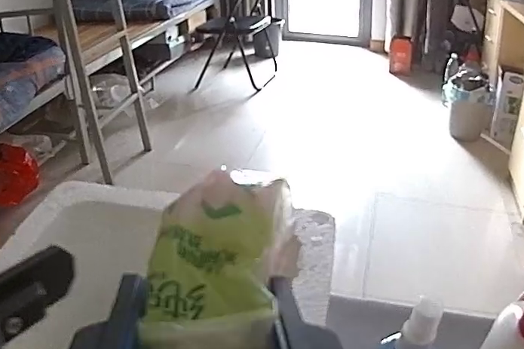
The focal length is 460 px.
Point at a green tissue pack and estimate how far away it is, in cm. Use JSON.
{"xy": [211, 321], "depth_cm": 9.6}
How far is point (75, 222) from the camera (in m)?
0.269
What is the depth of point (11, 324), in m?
0.117
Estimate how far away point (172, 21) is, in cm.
283.2
